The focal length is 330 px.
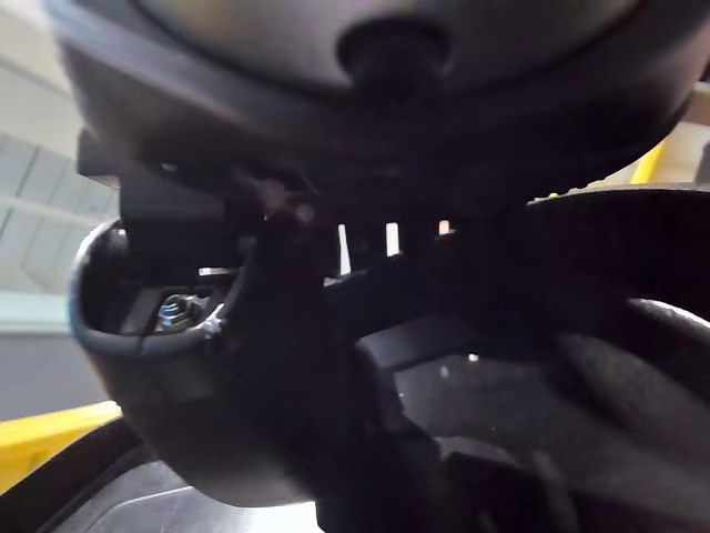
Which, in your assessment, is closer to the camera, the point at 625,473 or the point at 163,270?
the point at 163,270

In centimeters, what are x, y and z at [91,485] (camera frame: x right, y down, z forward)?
(-12.2, 9.7, 15.0)

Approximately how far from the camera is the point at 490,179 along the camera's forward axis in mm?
66

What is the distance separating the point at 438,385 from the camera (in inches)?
3.65

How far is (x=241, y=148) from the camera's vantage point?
0.186ft

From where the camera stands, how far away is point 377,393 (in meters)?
0.088

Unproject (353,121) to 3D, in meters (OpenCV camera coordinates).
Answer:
(-0.001, -0.024, 0.055)

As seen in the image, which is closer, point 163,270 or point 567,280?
point 163,270

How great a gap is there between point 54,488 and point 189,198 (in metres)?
0.171

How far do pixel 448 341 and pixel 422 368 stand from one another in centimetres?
1.1

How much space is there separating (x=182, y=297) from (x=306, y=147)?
3.6 cm

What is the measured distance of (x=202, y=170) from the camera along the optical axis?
60mm

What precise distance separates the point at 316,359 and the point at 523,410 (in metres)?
0.057

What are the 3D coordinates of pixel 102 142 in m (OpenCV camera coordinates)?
(-0.047, -0.023, 0.060)

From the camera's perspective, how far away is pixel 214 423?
6.2 cm

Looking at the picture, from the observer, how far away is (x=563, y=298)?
0.328ft

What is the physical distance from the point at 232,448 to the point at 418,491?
46 mm

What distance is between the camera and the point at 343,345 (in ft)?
0.282

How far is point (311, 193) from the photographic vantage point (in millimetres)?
66
